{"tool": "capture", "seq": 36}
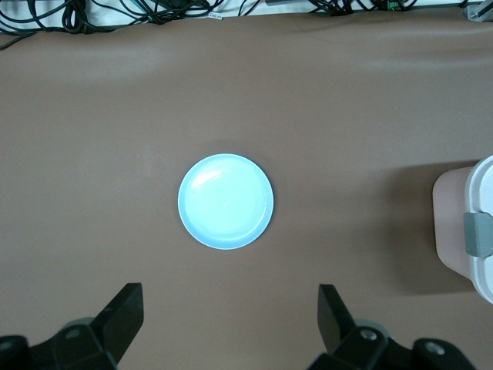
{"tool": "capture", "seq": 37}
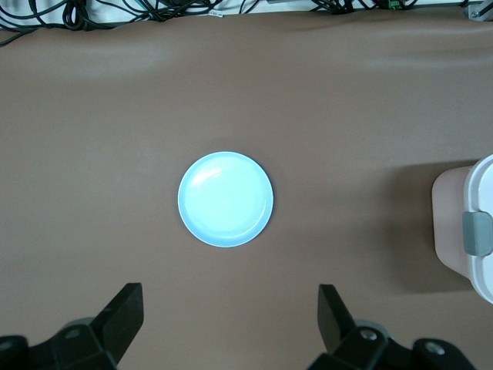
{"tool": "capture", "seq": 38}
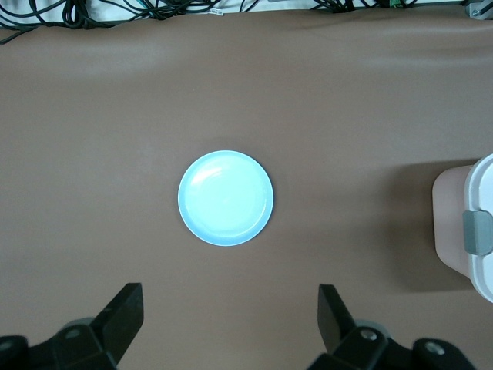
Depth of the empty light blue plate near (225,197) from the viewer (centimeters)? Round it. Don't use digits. Fifty-nine centimetres.
